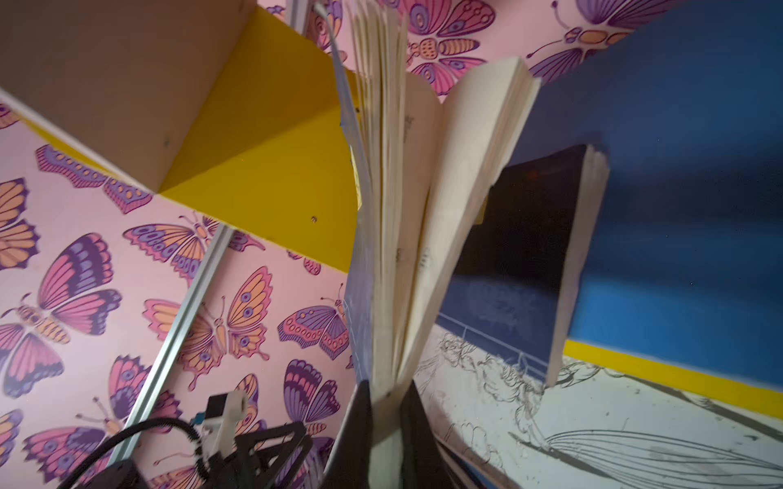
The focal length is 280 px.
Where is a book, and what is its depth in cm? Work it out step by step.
Pixel: (509, 301)
Opposite edges: (495, 354), (558, 152)
Size in pixels = √((558 - 495)² + (354 - 152)²) = 212 px
Physical size ≈ 13.0 cm
Distance = focal length · physical size / size in pixels = 280 · 13.0 / 212 = 17.2 cm
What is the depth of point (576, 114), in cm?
20.6
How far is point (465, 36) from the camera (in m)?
0.373
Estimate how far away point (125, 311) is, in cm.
54.2
